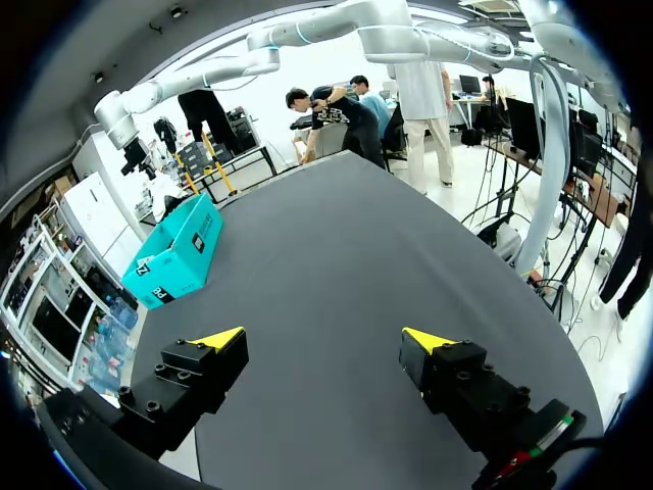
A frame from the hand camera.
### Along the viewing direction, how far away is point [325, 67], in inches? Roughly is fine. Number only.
92

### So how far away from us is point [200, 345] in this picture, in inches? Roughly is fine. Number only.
3

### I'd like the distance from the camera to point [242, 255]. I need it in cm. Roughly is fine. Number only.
60

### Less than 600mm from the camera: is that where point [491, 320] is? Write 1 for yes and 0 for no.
1

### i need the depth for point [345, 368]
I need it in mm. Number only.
292

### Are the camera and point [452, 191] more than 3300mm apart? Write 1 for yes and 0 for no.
0

